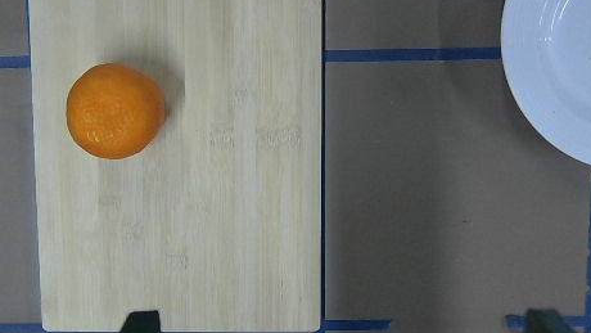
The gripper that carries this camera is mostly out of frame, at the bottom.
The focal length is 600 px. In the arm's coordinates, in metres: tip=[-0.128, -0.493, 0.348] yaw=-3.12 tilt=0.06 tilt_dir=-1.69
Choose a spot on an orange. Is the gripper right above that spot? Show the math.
Orange: at (114, 108)
Going straight down, the gripper lands at: (306, 156)
Offset right in the picture ≈ -0.140 m
Offset up in the picture ≈ 0.048 m
Picture right, in the arm's axes = (cos(yaw), sin(yaw)) = (cos(-3.12), sin(-3.12)) = (-1.000, -0.022)
Picture up, in the arm's axes = (-sin(yaw), cos(yaw)) = (0.022, -1.000)
Move = offset right × picture right + offset up × picture up = -0.140 × (-1.000, -0.022) + 0.048 × (0.022, -1.000) = (0.141, -0.045) m
New position = tip + move = (-0.128, -0.493) + (0.141, -0.045) = (0.013, -0.538) m
Length of the move = √(0.141² + (-0.045)²) = 0.148 m
Lined up (within 0.02 m)? 0.148 ≥ 0.02, so no
